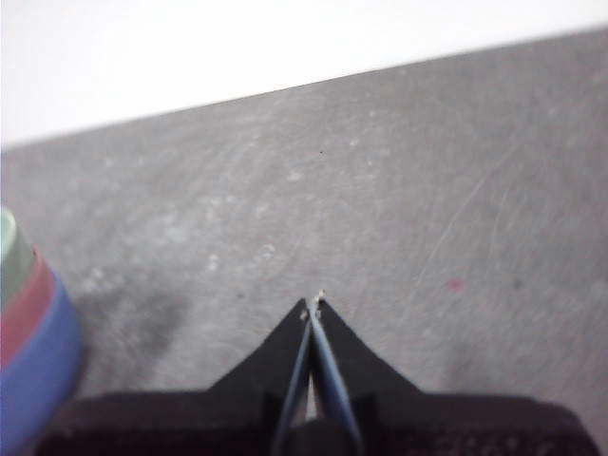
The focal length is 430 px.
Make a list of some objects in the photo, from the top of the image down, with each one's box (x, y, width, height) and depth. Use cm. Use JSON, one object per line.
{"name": "green bowl", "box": [0, 207, 34, 103], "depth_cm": 24.2}
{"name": "blue bowl", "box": [0, 275, 81, 181], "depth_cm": 24.2}

